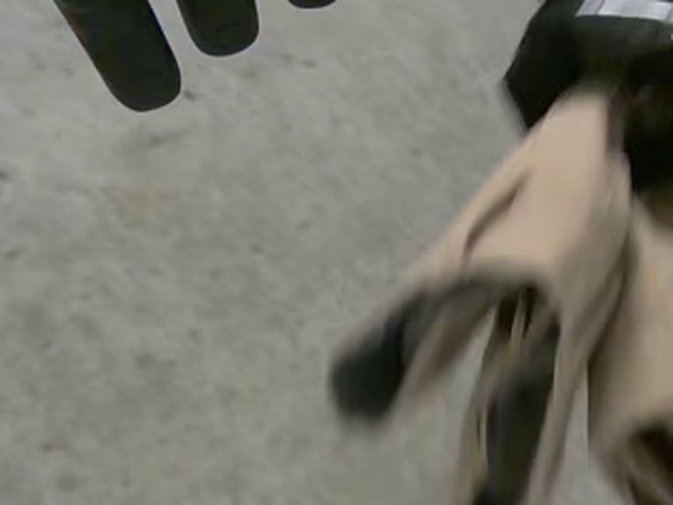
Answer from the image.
Say the depth of the spot at (595, 493). A rough figure will do.
841mm

Report the depth value at the spot at (58, 206). A rough figure will do.
680mm

distance camera the spot at (478, 1)
A rough figure will do.
1058mm

Compute the depth of the spot at (332, 130) in camera coordinates. A rough figure will do.
852mm

How far off is the spot at (75, 276) from whoever took this picture? A rough figure will do.
664mm

Guess how far the spot at (35, 374) is from the lens. A rough figure will do.
622mm

Depth to the spot at (355, 232), please. A rough figure will do.
815mm

